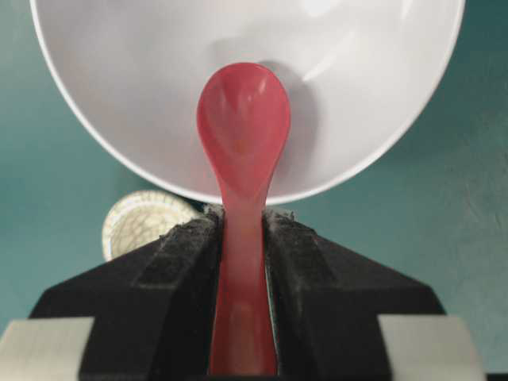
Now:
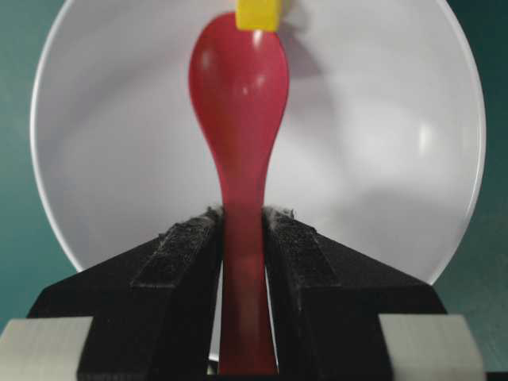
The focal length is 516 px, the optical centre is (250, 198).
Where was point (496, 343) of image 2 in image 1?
[486, 173]
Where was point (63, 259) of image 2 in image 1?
[61, 104]
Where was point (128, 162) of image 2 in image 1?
out of view
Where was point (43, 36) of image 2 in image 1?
out of view
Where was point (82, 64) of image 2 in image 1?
out of view
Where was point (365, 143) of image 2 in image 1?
out of view
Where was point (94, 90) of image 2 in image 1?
out of view
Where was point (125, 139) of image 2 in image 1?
out of view
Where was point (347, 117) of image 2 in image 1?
out of view
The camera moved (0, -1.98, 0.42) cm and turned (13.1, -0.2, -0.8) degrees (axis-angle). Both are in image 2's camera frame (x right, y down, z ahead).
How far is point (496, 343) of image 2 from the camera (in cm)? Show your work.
In image 1: (486, 173)
Lens distortion: small
Corrected for the turn = (486, 173) rotated by (-13.1, 0.2, 0.8) degrees = (491, 295)
Disparity in y = 295 - 343 = -48 px
Pixels from centre = 295 - 198 = 97 px
Depth = (focal length * move down - pixels from centre * move ahead) / disparity = (516 * (-1.98) - 97 * 0.42) / (-48) = (-1021.68 - 40.74) / (-48) = -1062.42 / (-48) = 22.1 cm
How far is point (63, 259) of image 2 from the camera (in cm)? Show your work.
In image 1: (61, 104)
Lens distortion: small
Corrected for the turn = (61, 104) rotated by (-13.1, 0.2, 0.8) degrees = (66, 220)
Disparity in y = 220 - 259 = -39 px
Pixels from centre = 220 - 198 = 22 px
Depth = (focal length * move down - pixels from centre * move ahead) / disparity = (516 * (-1.98) - 22 * 0.42) / (-39) = (-1021.68 - 9.24) / (-39) = -1030.92 / (-39) = 26.4 cm
